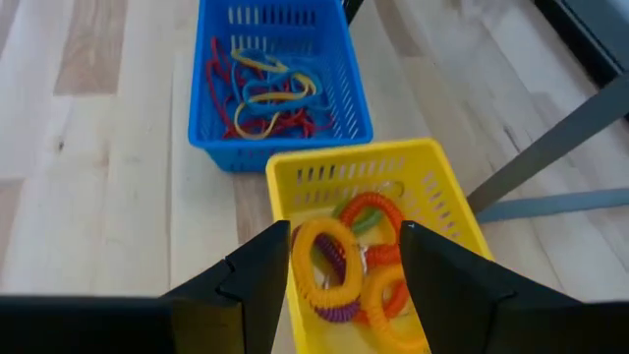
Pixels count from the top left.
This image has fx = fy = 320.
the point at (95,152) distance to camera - 0.23 m
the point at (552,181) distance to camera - 0.28 m
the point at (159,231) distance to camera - 0.21 m
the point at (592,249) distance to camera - 0.25 m
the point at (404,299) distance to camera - 0.19 m
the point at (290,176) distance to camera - 0.19 m
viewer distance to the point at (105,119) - 0.25 m
